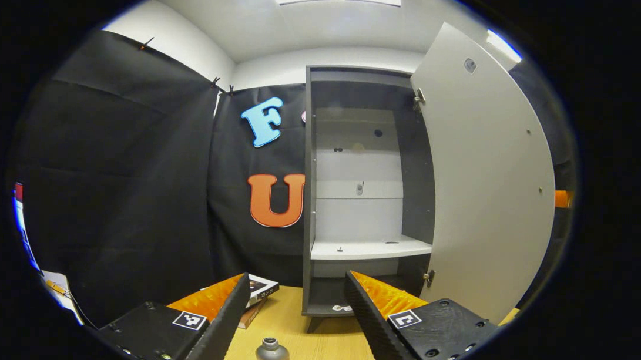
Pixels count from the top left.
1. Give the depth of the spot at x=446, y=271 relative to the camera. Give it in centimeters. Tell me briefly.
Roughly 31.6 centimetres from the viewpoint.
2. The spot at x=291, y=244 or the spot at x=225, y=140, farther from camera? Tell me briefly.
The spot at x=225, y=140 is further away.
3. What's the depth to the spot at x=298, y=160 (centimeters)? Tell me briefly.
The camera is 91.5 centimetres from the spot at x=298, y=160.
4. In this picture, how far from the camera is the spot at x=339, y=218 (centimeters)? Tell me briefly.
It's 66.6 centimetres away.
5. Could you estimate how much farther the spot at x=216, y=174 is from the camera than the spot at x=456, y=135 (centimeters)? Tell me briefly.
Close to 52.3 centimetres.
